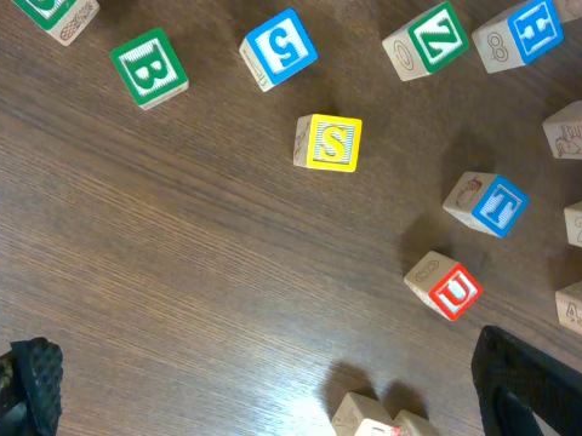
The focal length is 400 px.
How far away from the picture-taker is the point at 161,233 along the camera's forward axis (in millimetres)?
243

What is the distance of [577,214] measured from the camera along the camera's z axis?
0.994 ft

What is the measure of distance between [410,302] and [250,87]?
0.618ft

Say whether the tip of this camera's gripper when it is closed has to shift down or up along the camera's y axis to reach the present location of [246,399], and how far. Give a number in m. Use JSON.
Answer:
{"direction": "down", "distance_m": 0.096}

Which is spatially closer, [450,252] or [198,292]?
[198,292]

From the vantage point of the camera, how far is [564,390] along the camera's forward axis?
0.222 ft

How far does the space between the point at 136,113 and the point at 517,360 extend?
0.220 metres

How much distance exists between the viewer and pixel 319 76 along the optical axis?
24.9 cm

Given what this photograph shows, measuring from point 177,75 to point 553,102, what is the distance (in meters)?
0.260

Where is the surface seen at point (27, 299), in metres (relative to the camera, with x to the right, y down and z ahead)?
(-0.165, 0.051, 0.231)

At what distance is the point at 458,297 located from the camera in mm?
268

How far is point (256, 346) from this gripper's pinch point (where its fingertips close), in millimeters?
188

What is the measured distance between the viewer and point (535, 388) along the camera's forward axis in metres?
0.072

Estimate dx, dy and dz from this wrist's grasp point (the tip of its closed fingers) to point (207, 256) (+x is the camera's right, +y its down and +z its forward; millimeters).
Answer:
(-45, -9, 159)

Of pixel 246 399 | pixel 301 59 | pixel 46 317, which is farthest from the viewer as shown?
pixel 246 399

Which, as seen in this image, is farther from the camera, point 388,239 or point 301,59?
point 388,239

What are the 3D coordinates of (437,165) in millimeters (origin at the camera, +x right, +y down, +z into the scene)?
(100, -36, 280)

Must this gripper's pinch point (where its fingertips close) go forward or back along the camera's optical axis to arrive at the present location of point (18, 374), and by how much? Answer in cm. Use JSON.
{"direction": "back", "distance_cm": 2.3}

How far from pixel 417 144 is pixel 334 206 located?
71 millimetres

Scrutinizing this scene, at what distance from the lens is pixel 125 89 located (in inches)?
8.79

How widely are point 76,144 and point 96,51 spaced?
55mm

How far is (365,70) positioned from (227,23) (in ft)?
0.299

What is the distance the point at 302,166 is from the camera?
236mm

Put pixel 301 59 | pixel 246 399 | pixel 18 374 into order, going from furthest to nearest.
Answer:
pixel 246 399, pixel 301 59, pixel 18 374

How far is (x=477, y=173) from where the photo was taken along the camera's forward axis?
0.274 metres

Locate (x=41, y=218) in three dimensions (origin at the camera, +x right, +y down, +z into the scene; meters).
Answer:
(-0.151, 0.000, 0.224)

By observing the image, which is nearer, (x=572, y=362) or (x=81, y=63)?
(x=81, y=63)
